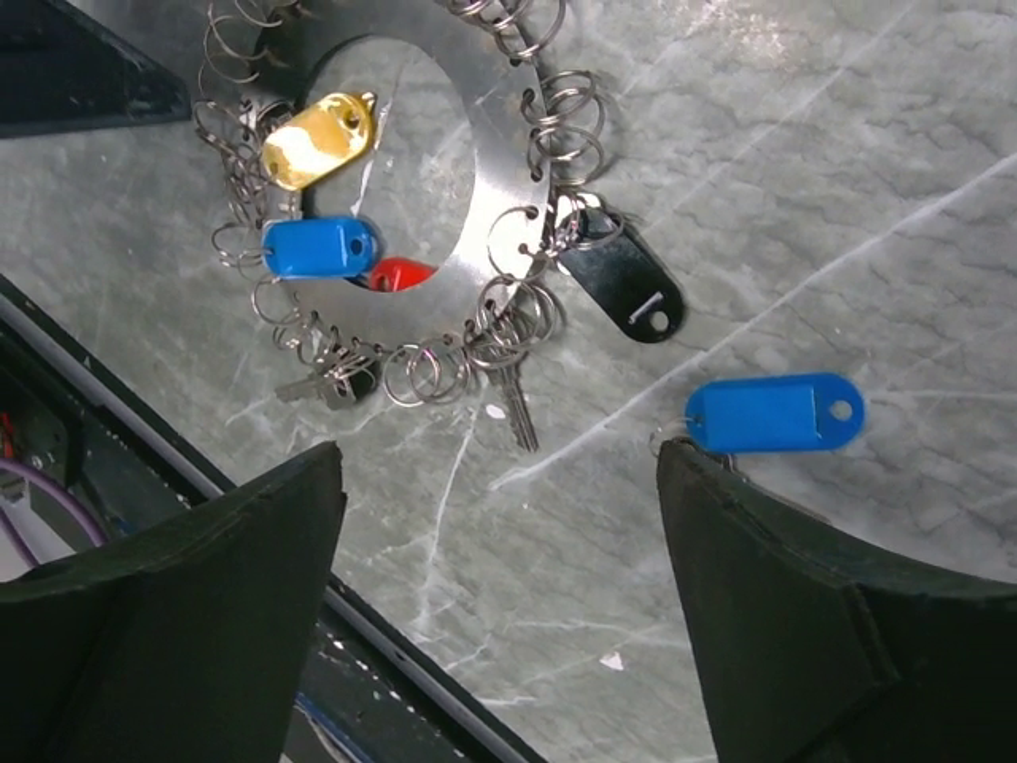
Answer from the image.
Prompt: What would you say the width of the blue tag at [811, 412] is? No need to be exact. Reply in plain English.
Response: Something like 2cm.

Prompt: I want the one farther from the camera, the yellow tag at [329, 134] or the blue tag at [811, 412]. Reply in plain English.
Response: It would be the yellow tag.

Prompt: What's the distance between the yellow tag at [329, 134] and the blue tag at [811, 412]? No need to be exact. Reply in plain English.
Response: 18cm

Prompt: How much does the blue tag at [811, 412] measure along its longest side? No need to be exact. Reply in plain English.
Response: Somewhere around 5cm.

